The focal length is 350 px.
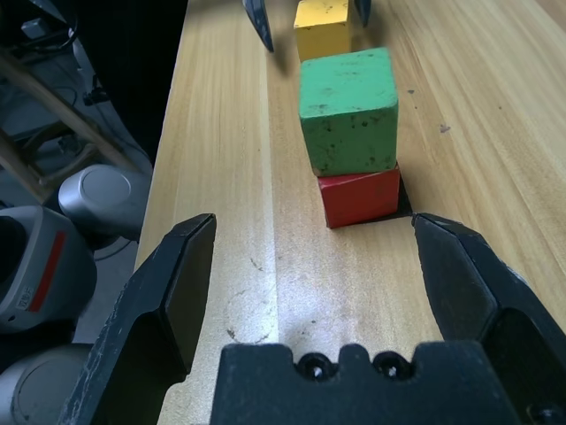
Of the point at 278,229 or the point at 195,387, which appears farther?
the point at 278,229

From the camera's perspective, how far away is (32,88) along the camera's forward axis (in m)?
1.040

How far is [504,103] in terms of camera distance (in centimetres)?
22.3

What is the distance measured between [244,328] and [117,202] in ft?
1.068

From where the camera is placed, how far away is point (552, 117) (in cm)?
21.0

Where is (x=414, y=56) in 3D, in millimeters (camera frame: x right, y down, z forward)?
(106, -122, 269)

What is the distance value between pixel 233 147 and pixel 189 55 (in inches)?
5.76

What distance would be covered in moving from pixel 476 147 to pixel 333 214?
101 millimetres

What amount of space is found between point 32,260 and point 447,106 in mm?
381

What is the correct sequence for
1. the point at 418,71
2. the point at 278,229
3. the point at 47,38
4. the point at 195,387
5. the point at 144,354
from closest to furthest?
the point at 144,354 → the point at 195,387 → the point at 278,229 → the point at 418,71 → the point at 47,38

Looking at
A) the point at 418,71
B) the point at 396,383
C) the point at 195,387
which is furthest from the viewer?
the point at 418,71

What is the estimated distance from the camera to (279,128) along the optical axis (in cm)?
25.6

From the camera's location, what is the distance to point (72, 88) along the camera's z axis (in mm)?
1874

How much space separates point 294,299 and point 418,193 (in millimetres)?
94

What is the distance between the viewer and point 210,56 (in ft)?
1.083

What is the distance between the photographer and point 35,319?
1.071ft

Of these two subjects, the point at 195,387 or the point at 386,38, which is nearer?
the point at 195,387

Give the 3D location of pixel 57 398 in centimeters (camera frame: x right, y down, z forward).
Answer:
(-19.9, 16.7, 30.9)

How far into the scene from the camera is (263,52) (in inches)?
12.41

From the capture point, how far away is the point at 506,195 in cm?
18.8

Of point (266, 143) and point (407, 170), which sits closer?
point (407, 170)

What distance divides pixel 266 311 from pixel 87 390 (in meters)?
0.124

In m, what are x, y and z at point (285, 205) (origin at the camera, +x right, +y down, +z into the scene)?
(0.004, -0.004, 0.217)
